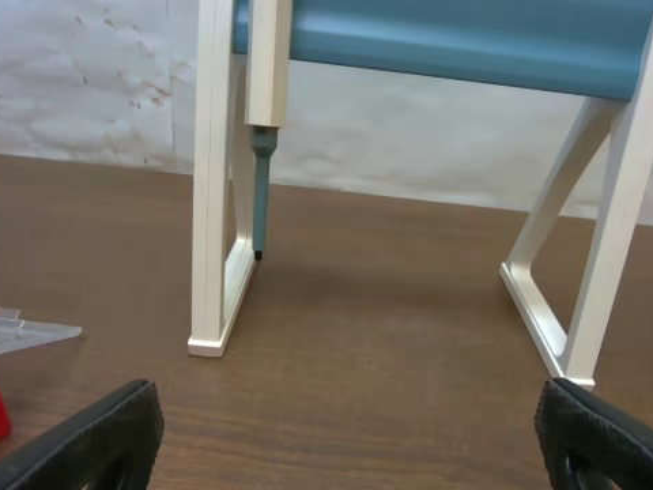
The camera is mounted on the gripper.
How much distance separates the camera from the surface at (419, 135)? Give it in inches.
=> Maybe 23.5 in.
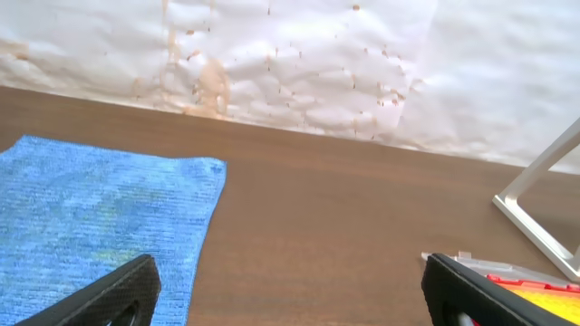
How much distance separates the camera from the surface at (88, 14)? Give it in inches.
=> Maybe 21.2 in.
